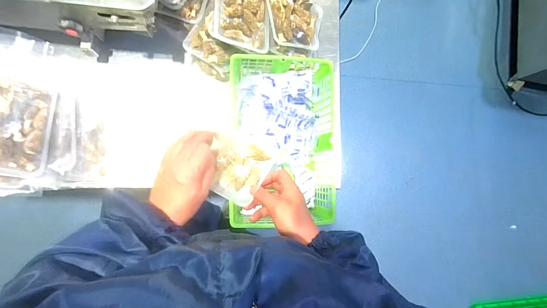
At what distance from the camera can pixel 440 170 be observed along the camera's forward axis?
1.451 m

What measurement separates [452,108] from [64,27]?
1.688 metres

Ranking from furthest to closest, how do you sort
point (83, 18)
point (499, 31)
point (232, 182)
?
point (499, 31), point (83, 18), point (232, 182)

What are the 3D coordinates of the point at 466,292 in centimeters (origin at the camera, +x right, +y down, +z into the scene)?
(103.4, 74.2, 144.0)

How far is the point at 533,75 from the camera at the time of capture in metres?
1.590

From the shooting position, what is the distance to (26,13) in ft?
1.953

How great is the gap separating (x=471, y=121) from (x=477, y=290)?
91.9cm

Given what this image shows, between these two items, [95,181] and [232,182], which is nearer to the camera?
[232,182]

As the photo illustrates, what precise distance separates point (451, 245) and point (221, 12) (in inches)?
61.43

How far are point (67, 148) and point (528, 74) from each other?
7.397 feet

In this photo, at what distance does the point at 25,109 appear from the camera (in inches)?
18.41

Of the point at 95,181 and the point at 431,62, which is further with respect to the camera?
the point at 431,62

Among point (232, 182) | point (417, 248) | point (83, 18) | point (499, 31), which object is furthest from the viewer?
point (499, 31)

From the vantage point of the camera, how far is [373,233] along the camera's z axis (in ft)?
4.585

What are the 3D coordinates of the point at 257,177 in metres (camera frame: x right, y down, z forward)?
(-0.026, 0.040, 0.460)

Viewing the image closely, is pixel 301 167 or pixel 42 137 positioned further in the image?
pixel 301 167

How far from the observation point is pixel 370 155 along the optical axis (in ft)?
4.792

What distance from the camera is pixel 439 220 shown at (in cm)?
144.0

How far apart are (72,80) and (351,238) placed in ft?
1.815

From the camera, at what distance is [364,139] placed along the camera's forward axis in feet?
4.855

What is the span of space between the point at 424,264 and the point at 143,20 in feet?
5.178

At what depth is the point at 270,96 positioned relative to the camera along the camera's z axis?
0.609m

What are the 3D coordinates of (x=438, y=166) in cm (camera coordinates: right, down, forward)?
(89.0, 7.0, 146.0)
